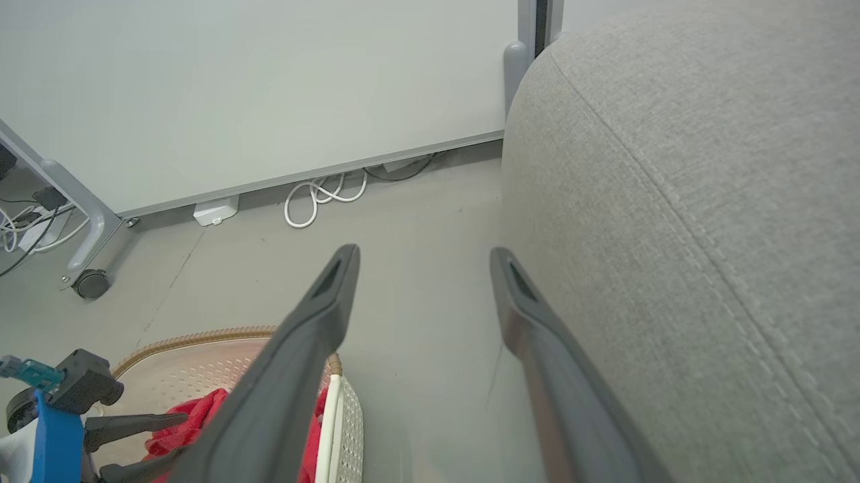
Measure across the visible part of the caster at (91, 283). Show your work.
Physical size ≈ 6.7 cm
Opposite edges: (79, 296), (104, 271)
Apparent size = √((104 − 79)² + (296 − 271)²) = 35 px
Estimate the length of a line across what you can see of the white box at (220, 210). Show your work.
Physical size ≈ 10.0 cm
Opposite edges: (194, 217), (237, 207)
Apparent size = √((237 − 194)² + (217 − 207)²) = 44 px
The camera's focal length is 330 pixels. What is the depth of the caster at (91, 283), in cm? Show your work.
Depth = focal length × physical size ÷ apparent size = 330 × 6.7 ÷ 35 = 63.2 cm
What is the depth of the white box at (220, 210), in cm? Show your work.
Depth = focal length × physical size ÷ apparent size = 330 × 10.0 ÷ 44 = 75.0 cm
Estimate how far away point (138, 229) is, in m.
0.815
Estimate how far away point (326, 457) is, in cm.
24.4
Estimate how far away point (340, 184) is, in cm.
76.4
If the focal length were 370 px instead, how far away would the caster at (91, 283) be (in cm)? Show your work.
Depth = focal length × physical size ÷ apparent size = 370 × 6.7 ÷ 35 = 70.8 cm
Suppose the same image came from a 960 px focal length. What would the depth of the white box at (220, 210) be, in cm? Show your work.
Depth = focal length × physical size ÷ apparent size = 960 × 10.0 ÷ 44 = 218.2 cm
